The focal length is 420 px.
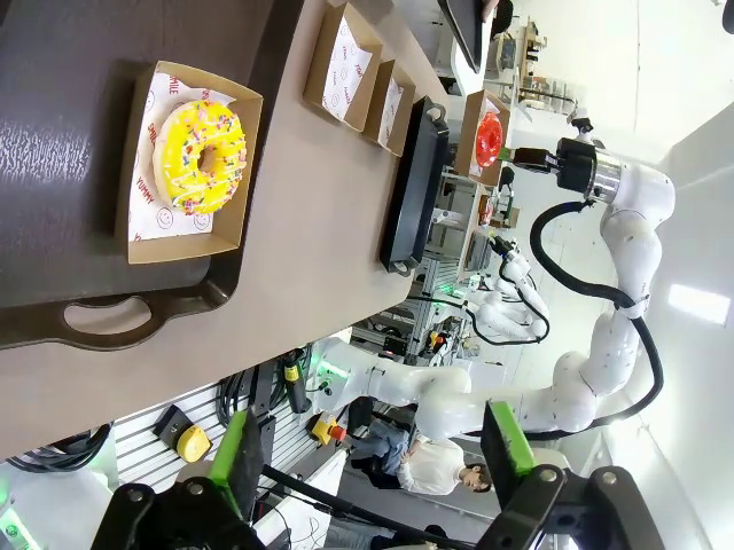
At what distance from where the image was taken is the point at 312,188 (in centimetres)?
54.3

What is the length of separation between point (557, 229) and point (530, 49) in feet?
7.284

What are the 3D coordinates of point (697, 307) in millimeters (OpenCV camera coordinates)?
(2507, 204, 2430)

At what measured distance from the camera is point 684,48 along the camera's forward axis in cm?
319.6

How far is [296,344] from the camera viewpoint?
2.013 ft

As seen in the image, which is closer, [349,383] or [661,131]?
[349,383]

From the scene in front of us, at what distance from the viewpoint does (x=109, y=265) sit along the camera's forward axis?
279 mm

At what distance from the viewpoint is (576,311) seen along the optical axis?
177.90 inches

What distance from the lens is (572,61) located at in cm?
403.2

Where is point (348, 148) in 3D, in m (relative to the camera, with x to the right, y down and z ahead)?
(-0.028, -0.201, 0.609)

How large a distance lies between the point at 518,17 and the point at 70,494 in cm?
562.6

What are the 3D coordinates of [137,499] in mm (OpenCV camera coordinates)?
(-54, 52, 78)

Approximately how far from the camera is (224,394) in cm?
70.5

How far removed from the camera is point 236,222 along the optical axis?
36.6cm

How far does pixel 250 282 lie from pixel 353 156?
0.919 ft

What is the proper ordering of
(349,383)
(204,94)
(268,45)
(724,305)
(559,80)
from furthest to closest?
(559,80) > (724,305) > (349,383) > (268,45) > (204,94)

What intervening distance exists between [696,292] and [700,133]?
1565 mm

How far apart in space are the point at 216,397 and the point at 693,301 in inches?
132.73

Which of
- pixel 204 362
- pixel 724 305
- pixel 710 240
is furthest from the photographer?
pixel 710 240

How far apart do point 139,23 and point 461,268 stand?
2422mm

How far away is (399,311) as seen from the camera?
275.7 cm

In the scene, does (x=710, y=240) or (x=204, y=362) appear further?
(x=710, y=240)

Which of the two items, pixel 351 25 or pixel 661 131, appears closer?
pixel 351 25
